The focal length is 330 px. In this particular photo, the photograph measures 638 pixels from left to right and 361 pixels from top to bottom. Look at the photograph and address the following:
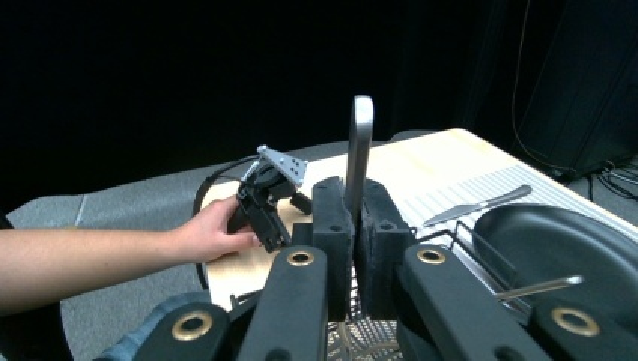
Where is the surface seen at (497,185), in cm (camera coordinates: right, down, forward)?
(31.2, 1.0, 56.8)

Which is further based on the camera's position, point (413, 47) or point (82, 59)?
point (413, 47)

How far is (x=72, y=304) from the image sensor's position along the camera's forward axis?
1.122m

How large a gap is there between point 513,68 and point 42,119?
6.202 feet

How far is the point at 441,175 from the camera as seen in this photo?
1.963 ft

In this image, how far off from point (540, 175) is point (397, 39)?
1.042 m

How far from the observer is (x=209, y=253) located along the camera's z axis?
420 millimetres

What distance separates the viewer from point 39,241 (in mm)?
373

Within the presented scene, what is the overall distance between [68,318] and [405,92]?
1612mm

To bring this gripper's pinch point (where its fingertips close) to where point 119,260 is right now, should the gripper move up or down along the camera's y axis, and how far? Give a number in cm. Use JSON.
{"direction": "down", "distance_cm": 9.2}

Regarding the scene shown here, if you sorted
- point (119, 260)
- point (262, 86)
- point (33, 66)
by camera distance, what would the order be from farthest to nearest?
point (262, 86)
point (33, 66)
point (119, 260)

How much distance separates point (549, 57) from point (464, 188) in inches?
51.48

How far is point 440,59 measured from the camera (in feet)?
5.049

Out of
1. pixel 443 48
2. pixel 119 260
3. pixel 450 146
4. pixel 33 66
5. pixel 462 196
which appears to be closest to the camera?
pixel 119 260

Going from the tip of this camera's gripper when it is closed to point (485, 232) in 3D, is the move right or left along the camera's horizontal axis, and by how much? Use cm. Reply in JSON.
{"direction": "right", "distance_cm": 22.2}

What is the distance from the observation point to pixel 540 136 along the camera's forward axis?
5.168 ft

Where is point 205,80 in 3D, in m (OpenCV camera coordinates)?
(-0.425, -0.376, 1.228)

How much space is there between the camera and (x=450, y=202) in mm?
534

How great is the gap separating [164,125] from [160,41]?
1.027ft

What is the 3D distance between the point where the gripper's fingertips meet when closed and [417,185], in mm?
491

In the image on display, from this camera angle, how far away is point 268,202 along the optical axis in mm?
414

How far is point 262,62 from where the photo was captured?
127.2 cm

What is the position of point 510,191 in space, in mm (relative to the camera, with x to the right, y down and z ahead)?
(321, 19, 543)

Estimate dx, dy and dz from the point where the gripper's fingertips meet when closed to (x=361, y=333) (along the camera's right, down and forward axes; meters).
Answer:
(0.038, 0.157, 0.236)

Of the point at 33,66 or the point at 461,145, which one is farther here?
the point at 33,66

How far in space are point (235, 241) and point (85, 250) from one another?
0.570ft

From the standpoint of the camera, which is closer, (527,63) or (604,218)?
(604,218)
